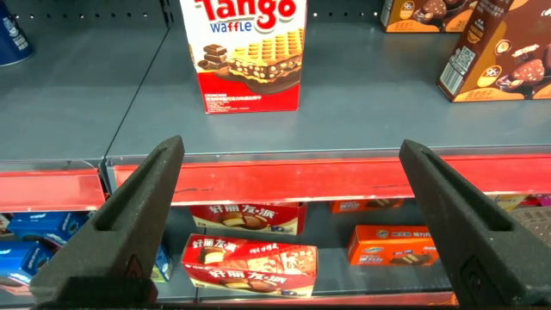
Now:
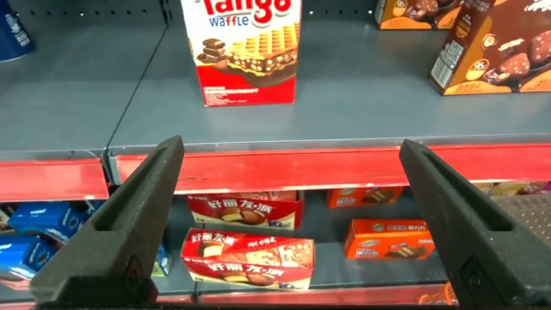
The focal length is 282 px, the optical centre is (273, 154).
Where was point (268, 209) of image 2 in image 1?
[270, 214]
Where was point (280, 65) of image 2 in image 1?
[284, 72]
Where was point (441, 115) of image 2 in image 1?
[451, 124]
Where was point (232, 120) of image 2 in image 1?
[233, 128]
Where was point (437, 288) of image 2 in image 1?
[444, 297]
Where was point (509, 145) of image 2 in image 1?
[522, 155]
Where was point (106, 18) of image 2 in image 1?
[106, 21]
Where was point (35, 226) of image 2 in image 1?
[35, 231]
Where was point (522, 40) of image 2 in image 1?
[537, 46]
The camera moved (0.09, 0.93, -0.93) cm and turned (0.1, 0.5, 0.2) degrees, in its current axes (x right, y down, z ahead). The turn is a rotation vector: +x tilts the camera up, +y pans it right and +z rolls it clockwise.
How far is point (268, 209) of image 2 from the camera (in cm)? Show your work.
Match in image 1: (270, 214)
Lens distortion: small
Without the rotation = (270, 214) rotated by (-0.1, -0.5, -0.2) degrees = (268, 215)
Shift in y = 215 - 209 = 6 px, too small to triangulate
Depth ≈ 57.4 cm
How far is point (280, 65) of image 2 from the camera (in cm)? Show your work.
Match in image 1: (284, 72)
Lens distortion: small
Without the rotation = (284, 72) rotated by (-0.1, -0.5, -0.2) degrees = (281, 73)
Shift in y = 73 - 65 = 8 px, too small to triangulate
Depth ≈ 25.5 cm
